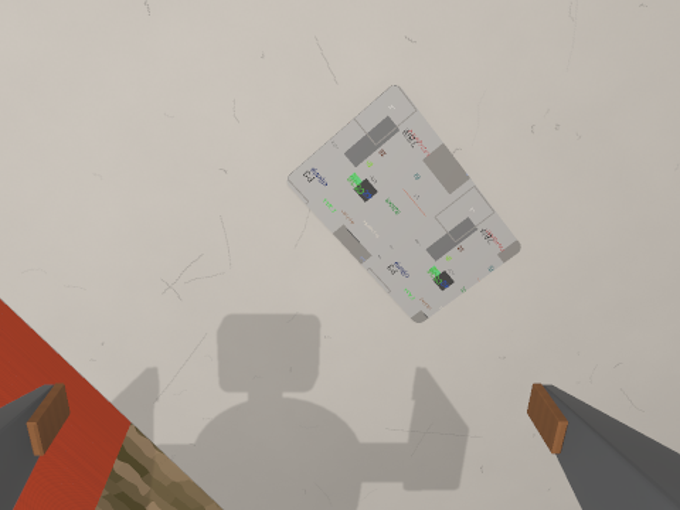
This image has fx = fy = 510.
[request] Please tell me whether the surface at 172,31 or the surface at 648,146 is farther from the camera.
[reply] I think the surface at 648,146.
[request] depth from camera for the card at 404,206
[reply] Close to 20.1 cm.
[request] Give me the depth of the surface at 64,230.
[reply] Somewhere near 19.4 cm.
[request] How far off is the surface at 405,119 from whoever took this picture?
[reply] Approximately 18.8 cm.
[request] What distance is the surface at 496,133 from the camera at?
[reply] 19.4 cm.
